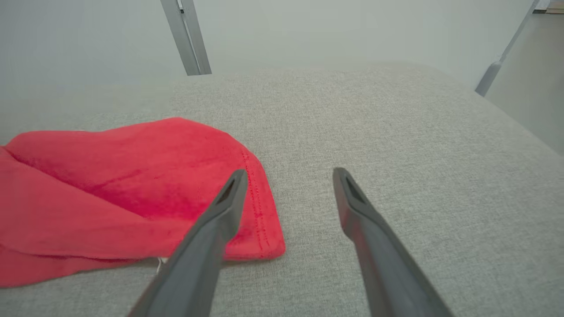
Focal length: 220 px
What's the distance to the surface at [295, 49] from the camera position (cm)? 62.8 cm
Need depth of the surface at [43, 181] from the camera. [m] 0.149 m
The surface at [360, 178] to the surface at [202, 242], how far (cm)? 16.1 cm
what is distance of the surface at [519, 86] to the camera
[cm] 68.1 cm
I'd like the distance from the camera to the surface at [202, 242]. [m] 0.070 m
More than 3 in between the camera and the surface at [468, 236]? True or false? true
